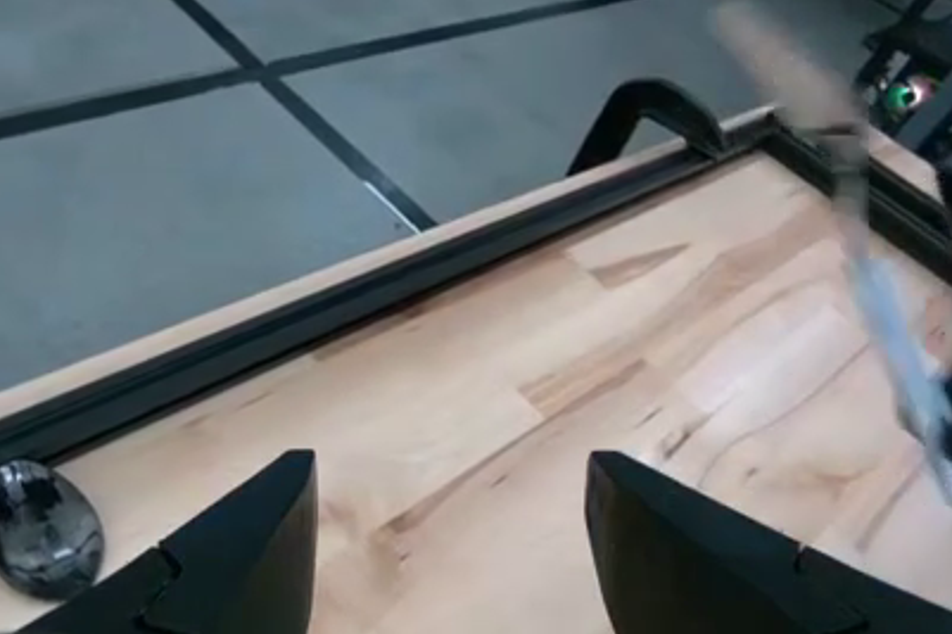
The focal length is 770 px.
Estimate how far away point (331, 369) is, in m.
0.385
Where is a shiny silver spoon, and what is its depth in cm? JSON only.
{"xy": [39, 523], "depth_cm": 27.2}
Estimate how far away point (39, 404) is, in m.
0.312
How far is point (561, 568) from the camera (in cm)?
34.4
